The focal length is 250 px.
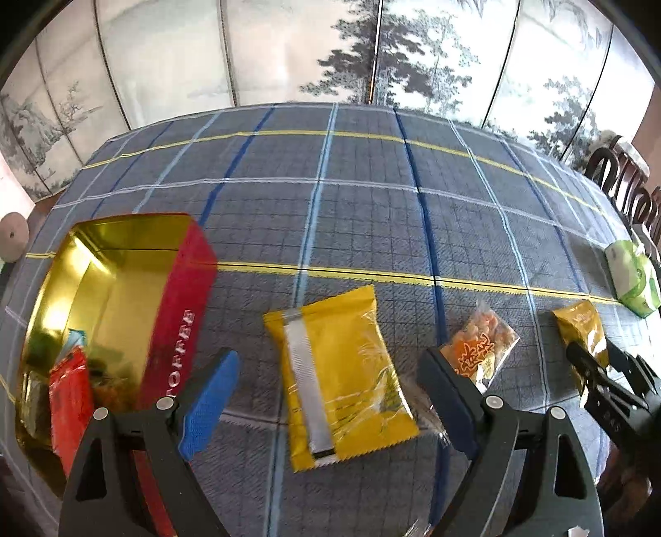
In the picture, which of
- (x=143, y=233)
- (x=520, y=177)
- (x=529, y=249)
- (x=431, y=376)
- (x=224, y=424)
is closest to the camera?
(x=431, y=376)

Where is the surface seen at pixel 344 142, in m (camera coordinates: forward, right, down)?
(0.285, 0.019, -0.173)

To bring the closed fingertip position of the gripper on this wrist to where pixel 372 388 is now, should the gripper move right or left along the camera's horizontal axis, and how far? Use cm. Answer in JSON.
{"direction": "right", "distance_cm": 2.4}

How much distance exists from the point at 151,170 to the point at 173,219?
8.19 inches

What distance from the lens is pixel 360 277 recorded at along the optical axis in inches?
7.35

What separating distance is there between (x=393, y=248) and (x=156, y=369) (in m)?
0.187

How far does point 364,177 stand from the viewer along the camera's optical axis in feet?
0.813

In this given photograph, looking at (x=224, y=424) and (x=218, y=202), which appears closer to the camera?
(x=224, y=424)

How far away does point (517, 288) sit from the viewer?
0.609 feet

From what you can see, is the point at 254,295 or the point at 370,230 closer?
the point at 254,295

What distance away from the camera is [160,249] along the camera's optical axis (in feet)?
0.611

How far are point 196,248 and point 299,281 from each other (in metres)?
0.077

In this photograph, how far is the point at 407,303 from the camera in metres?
0.177

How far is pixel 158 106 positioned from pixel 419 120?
0.968m

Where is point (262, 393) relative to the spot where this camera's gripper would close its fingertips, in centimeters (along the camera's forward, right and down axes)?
(1.3, -4.1, 3.5)

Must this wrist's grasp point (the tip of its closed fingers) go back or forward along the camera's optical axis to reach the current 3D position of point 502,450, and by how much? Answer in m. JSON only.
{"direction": "back", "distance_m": 0.086}

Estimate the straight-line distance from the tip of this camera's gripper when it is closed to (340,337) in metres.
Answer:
0.013

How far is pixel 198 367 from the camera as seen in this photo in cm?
14.9

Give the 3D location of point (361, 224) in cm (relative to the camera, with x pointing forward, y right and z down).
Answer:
(21.4, 2.7, -4.8)

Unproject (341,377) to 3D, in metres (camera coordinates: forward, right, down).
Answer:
(0.131, 0.006, 0.052)

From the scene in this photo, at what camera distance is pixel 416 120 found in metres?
0.340

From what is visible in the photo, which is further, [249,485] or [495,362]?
[495,362]

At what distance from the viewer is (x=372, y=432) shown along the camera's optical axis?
12.1cm

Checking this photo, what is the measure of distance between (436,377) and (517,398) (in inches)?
4.79

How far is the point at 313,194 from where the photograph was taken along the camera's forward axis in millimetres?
232

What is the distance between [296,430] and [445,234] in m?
0.197

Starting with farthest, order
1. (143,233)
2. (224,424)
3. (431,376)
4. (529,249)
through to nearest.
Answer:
(529,249)
(143,233)
(224,424)
(431,376)
